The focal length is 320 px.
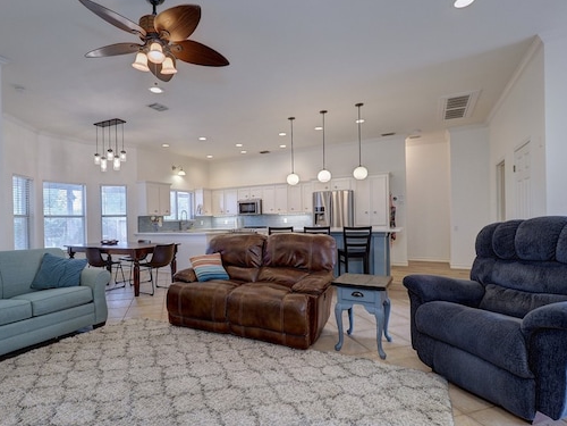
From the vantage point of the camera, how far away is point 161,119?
582 centimetres

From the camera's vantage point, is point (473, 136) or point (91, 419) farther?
point (473, 136)

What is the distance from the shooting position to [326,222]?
7.90 metres

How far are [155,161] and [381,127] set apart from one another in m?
5.36

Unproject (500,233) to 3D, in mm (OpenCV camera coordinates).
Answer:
(1781, 177, 2826)

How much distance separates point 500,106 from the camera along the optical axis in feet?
18.7

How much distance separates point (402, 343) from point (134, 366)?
7.88 ft

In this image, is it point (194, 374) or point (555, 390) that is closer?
point (555, 390)

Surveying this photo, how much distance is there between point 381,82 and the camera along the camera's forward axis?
182 inches

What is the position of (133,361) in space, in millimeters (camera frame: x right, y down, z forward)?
(-1260, 1243, 2572)

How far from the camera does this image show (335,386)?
2.26 m

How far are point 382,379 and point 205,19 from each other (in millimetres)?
3360

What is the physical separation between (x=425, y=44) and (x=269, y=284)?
3049 millimetres

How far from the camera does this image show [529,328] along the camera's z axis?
1.85 metres

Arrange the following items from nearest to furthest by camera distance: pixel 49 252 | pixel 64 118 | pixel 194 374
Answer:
pixel 194 374 < pixel 49 252 < pixel 64 118

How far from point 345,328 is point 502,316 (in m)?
1.62

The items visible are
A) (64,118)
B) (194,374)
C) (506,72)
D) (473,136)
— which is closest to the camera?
(194,374)

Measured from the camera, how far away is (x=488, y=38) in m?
3.62

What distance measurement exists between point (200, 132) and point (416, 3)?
4720 mm

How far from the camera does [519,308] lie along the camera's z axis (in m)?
2.44

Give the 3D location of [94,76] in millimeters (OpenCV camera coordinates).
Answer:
(-2403, -1718, 4012)

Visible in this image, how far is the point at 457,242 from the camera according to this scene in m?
7.30

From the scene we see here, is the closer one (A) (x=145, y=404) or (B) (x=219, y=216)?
(A) (x=145, y=404)
